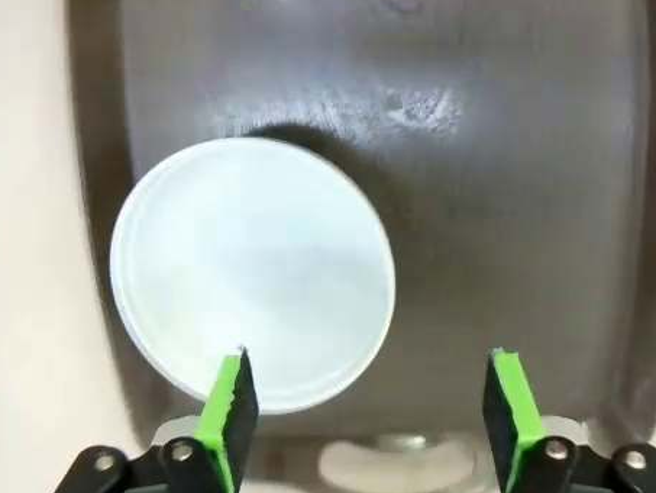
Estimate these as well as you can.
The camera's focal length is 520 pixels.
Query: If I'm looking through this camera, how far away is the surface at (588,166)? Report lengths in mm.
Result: 220
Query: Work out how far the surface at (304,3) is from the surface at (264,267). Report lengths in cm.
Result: 11.4
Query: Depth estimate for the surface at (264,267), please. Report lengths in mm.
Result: 219
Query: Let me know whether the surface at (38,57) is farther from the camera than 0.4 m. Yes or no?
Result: No.
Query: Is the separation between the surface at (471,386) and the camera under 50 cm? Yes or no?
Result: Yes.
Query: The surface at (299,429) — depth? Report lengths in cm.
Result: 28.0
